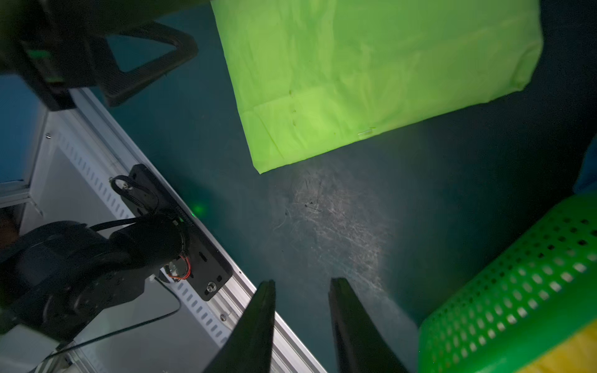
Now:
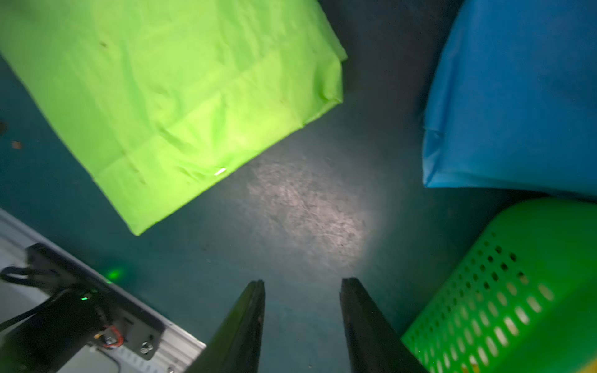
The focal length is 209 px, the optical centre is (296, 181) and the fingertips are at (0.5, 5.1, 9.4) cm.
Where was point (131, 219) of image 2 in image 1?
[263, 156]
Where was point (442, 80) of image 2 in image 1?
out of view
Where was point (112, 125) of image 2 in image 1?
[291, 65]
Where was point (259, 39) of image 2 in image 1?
[476, 15]
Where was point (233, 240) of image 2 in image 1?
[342, 202]
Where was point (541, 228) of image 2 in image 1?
out of view
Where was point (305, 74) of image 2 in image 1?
[515, 52]
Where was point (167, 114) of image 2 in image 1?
[350, 66]
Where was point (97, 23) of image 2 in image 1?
out of view
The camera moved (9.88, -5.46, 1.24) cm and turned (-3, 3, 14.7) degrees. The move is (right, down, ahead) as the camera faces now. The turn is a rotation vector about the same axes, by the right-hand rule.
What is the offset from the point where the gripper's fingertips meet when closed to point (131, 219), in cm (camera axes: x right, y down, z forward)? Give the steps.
In image 1: (263, 156)
Lens distortion: small
Without the rotation = (263, 156) rotated by (3, -3, -14.7) degrees = (245, 155)
Shift in x = 245 - 131 = 114 px
Pixels from centre = 245 - 296 = -51 px
Depth = (focal length · move right - pixels from centre · move ahead) / shift = (209 · 9.88 - (-51) · 1.24) / 114 = (2064.92 - (-63.24)) / 114 = 2128.16 / 114 = 18.7 cm
Right of the camera ≈ -14.9 cm
Down from the camera ≈ 3.2 cm
Offset = (right, down, depth) - fingertips = (-14.9, 3.2, 18.7) - (0.5, 5.1, 9.4) = (-15.4, -1.9, 9.3) cm
Is that point where the fingertips would close? no
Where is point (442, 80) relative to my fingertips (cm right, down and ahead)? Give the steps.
In image 1: out of view, so can't triangulate
Depth by eye ≈ 12.2 cm
Right of the camera ≈ 8.5 cm
Down from the camera ≈ -5.5 cm
Offset = (right, down, depth) - fingertips = (8.5, -5.5, 12.2) - (0.5, 5.1, 9.4) = (8.0, -10.6, 2.8) cm
Is that point where the fingertips would close? no
